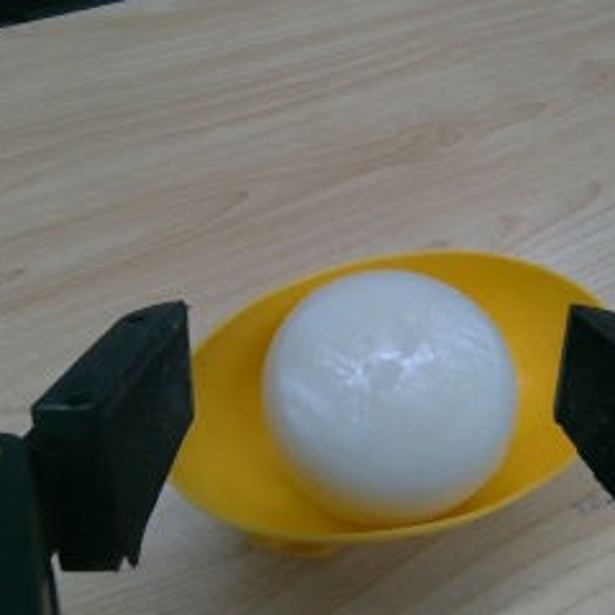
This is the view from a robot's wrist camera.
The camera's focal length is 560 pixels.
How wide does the hand have to open to take the white ball at (390, 377)? 6.1 cm
How far away does the white ball at (390, 377) sit from the point where this was shot? 13.4 cm
